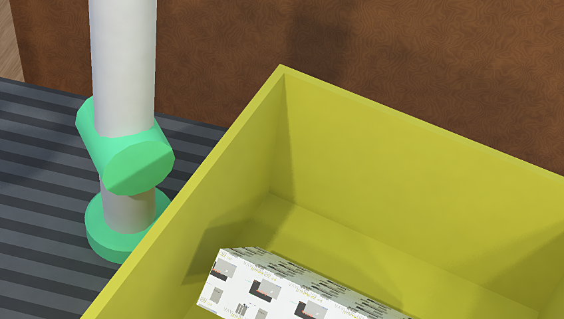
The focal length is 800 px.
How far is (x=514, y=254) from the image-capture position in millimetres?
950

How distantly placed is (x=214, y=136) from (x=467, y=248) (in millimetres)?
391

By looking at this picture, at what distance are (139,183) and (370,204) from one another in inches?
11.57

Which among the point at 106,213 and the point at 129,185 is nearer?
the point at 129,185

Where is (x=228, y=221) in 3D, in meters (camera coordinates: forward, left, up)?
(0.956, 0.064, -0.074)

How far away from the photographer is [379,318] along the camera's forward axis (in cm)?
81.2

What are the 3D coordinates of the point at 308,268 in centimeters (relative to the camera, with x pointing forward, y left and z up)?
(100.7, -3.3, -13.7)

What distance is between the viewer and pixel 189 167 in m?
1.105

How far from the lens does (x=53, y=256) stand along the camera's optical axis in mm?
987

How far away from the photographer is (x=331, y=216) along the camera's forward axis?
3.467 ft

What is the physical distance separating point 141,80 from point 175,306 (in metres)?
0.261

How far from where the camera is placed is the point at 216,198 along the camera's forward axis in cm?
87.5

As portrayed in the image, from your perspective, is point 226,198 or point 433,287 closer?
point 226,198

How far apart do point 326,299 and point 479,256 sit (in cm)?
27.1

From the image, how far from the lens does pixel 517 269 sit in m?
0.964

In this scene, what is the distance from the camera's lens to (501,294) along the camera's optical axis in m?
1.006

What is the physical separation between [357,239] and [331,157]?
12.9 centimetres

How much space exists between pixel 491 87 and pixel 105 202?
2.169 feet

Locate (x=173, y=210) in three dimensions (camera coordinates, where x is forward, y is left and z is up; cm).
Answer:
(77.5, 10.4, -4.9)

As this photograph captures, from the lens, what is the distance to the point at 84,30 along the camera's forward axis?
138.5 cm
